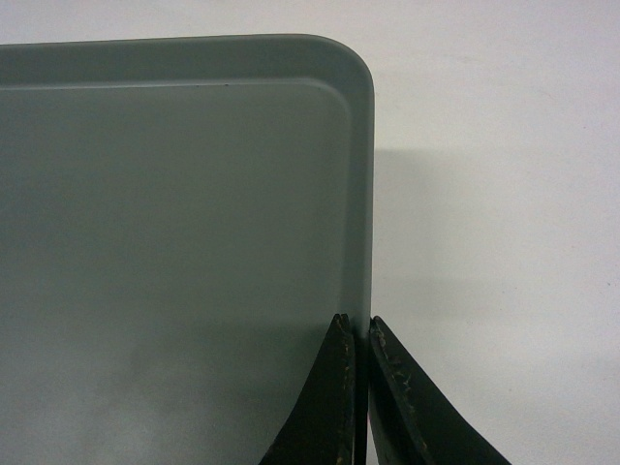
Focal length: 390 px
1. please estimate depth for the checkout located at (494, 242)
Tell me briefly.
About 192 millimeters.
2. What is the distance between the camera and the tray located at (173, 212)? Tell me briefly.
Roughly 135 millimeters from the viewpoint.
3. Estimate the true distance between the checkout located at (494, 242) and the tray located at (173, 212). Tell me briefly.
Roughly 150 millimeters.
